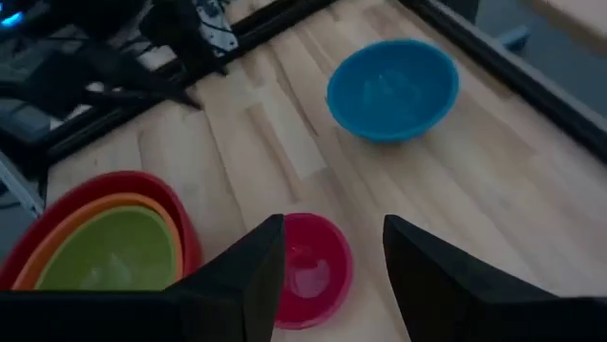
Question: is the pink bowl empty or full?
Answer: empty

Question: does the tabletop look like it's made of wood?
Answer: yes, the tabletop has a light wood look.

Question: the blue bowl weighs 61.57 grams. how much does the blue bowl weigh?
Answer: the blue bowl weighs 61.57 grams.

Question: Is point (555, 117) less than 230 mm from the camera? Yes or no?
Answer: No

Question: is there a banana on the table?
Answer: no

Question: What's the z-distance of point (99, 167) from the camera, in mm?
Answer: 559 mm

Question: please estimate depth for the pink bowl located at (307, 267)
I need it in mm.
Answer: 359 mm

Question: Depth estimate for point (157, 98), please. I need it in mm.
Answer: 589 mm

